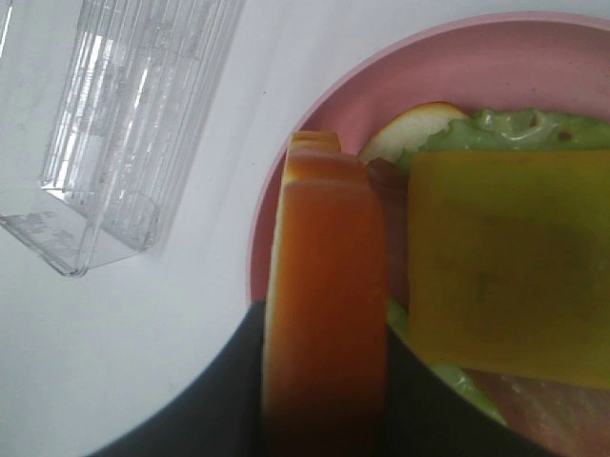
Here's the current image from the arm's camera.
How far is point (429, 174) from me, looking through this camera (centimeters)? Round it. About 18cm
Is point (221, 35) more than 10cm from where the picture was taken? Yes
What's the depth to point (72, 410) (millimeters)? About 334mm
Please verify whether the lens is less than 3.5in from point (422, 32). No
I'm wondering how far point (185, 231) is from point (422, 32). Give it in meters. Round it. About 0.17m
